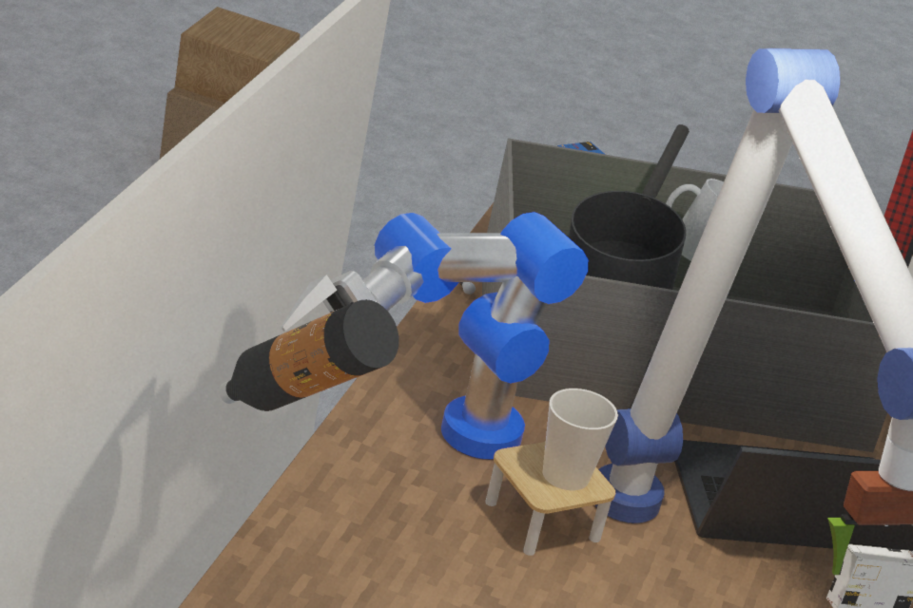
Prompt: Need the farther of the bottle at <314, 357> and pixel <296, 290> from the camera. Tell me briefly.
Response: Pixel <296, 290>, by depth.

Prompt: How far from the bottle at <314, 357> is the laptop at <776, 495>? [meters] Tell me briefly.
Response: Estimated: 0.67m.

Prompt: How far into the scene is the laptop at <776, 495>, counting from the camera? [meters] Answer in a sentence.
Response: The depth is 2.76m.

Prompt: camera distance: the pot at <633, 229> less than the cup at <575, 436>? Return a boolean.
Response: false

